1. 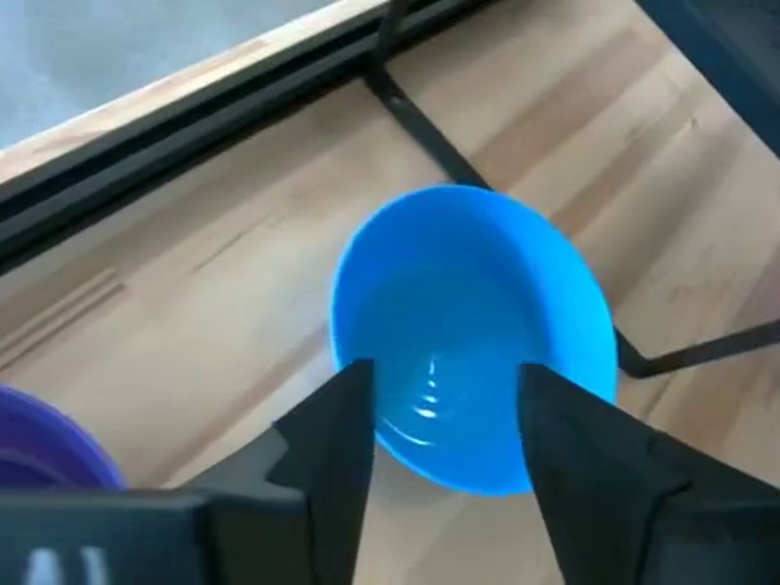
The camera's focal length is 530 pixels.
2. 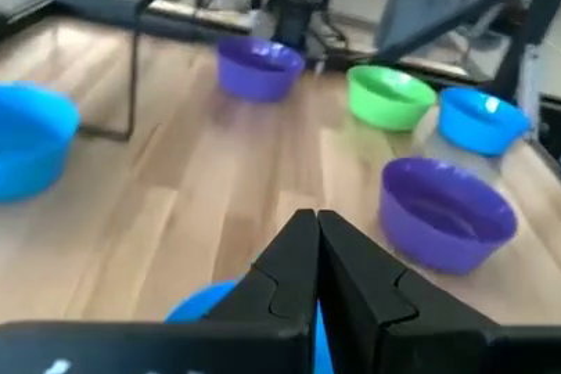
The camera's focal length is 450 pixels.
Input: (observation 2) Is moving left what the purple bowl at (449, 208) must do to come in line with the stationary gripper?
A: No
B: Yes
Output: B: Yes
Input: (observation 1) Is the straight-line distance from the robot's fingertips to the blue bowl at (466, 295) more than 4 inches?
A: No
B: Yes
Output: B: Yes
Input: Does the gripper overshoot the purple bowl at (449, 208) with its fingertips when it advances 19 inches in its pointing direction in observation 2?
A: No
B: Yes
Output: B: Yes
